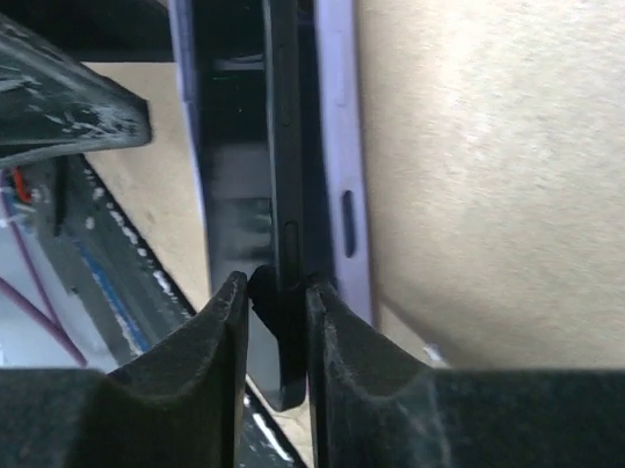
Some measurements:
Say the depth of the case wall at pixel [335, 117]. I need it in centimeters. -> 13.1
Estimate the camera's range to the phone at pixel [278, 117]. I need it in centimeters. -> 12.9
what depth is point [390, 79] at
I need it in centimeters. -> 12.8
What is the depth value of point [256, 151] in centimeters? -> 13.8
